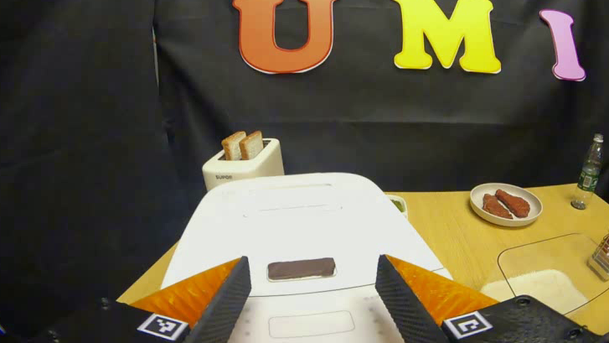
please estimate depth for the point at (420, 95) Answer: About 0.613 metres from the camera.
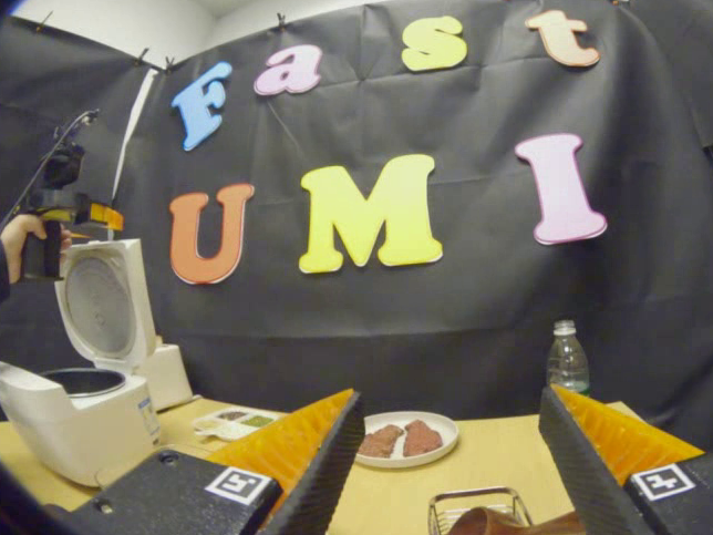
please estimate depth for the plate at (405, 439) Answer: About 0.540 metres from the camera.
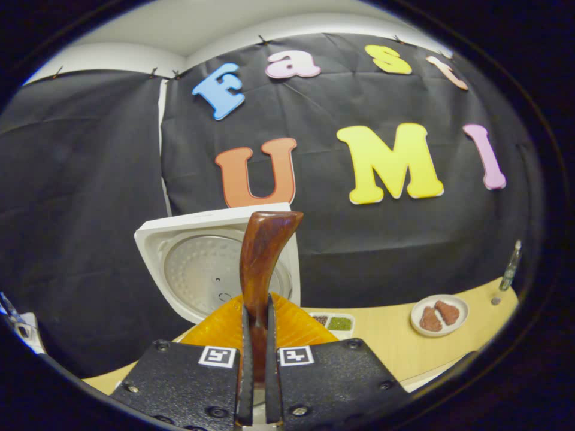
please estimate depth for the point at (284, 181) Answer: About 0.635 metres from the camera.
